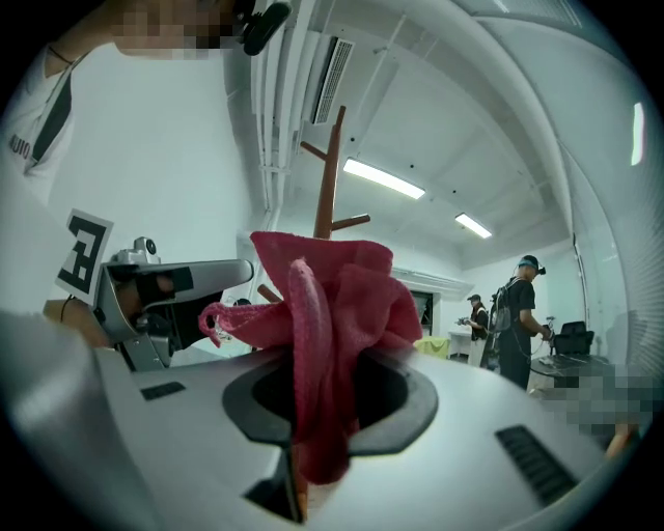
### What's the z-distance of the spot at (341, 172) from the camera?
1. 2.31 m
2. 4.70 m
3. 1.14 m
1

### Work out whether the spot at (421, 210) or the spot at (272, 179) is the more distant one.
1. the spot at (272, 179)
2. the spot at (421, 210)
2

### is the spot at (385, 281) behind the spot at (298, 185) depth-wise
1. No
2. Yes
1

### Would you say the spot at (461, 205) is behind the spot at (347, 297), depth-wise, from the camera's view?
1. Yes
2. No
1

